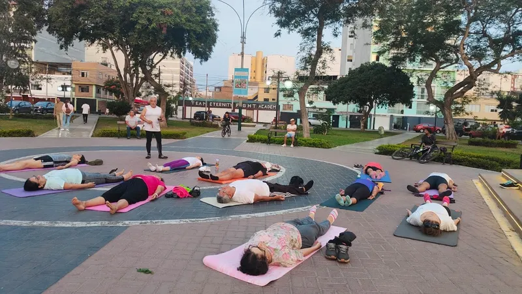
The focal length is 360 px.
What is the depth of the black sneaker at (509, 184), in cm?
789.6
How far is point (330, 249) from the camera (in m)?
4.074
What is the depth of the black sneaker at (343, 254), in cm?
398.2
